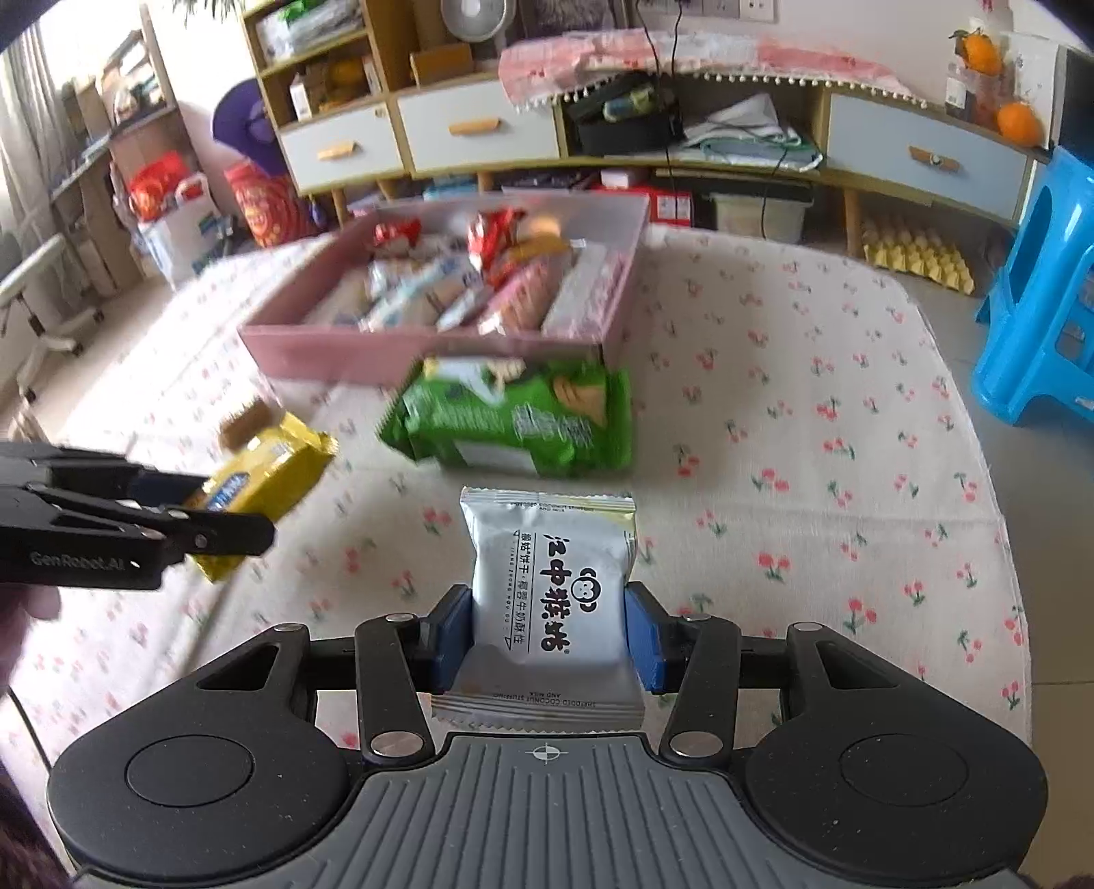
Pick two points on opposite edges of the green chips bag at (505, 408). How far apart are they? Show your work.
Physical span ≈ 5.1 cm
Edges: (503, 469), (507, 359)
Apparent span = √((507 - 503)² + (469 - 359)²) = 110 px
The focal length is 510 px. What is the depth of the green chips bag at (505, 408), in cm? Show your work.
Distance from the camera = focal length · physical span / apparent span = 510 · 5.1 / 110 = 23.6 cm
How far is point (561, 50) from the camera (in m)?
0.78
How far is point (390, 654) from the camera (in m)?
0.08
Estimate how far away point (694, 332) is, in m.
0.30
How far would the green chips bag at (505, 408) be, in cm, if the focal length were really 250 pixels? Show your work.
Distance from the camera = focal length · physical span / apparent span = 250 · 5.1 / 110 = 11.6 cm
